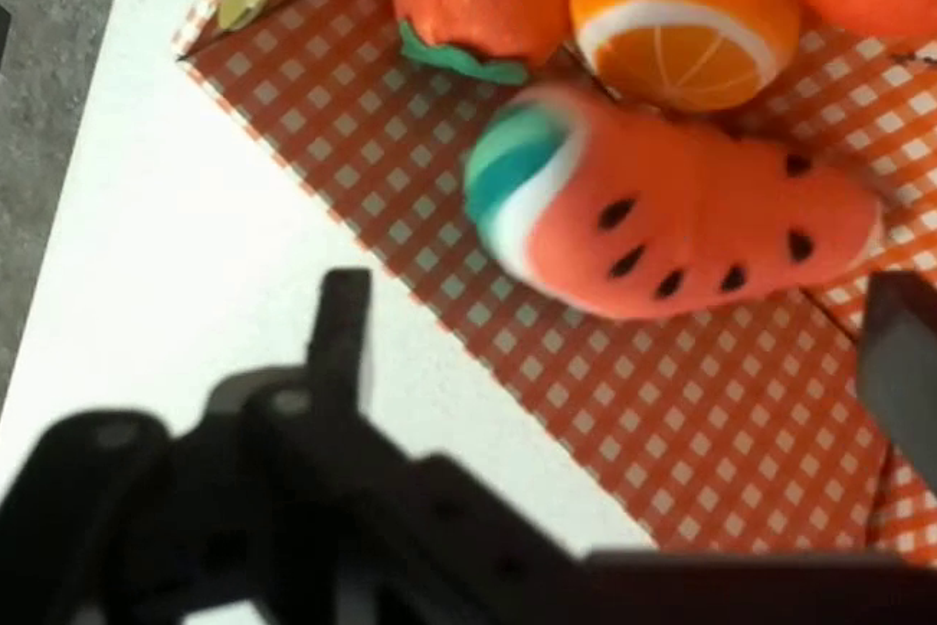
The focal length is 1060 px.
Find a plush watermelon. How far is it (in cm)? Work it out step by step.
Position in the image: (654, 216)
Opposite edges: (638, 318), (694, 121)
Span in pixels = sqrt((694 - 638)**2 + (318 - 121)**2) = 205 px
Actual span ~ 5.5 cm
Distance = focal length * actual span / span in pixels = 1060 * 5.5 / 205 = 28.4 cm
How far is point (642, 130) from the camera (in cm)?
27.3
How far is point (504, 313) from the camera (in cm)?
30.3
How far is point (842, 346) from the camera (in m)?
0.34
